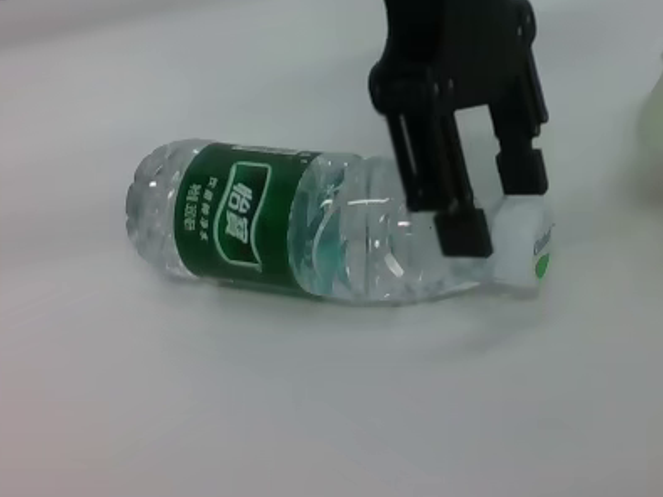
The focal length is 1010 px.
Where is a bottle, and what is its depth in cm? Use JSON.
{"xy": [269, 220], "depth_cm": 40.4}
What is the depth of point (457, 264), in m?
0.397
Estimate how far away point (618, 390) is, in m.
0.367
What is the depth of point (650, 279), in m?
0.415
